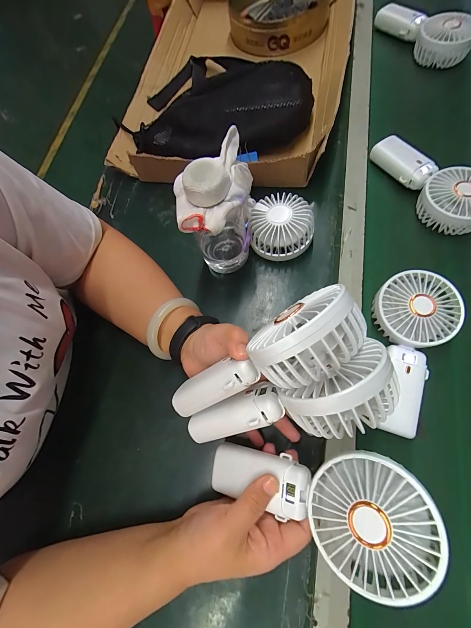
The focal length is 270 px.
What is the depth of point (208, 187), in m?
0.253
